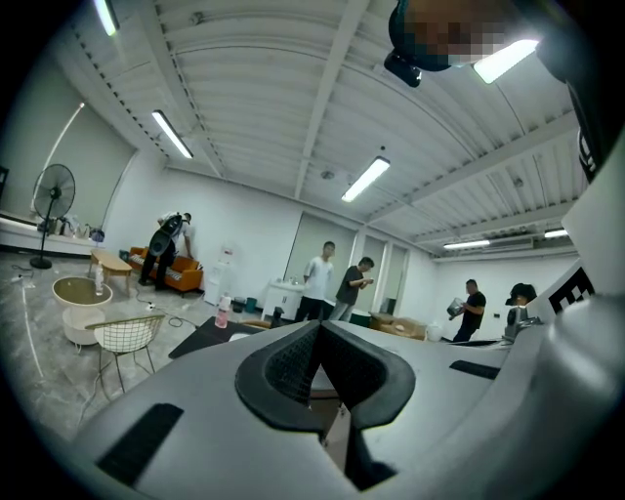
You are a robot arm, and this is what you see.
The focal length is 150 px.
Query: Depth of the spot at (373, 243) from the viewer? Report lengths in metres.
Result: about 3.883 metres
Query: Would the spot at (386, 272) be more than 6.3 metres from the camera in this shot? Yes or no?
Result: no
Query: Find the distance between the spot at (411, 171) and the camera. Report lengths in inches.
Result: about 68.3 inches
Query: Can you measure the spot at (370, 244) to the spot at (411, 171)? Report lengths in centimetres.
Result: about 233.8 centimetres
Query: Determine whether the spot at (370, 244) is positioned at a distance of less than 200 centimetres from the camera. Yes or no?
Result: no
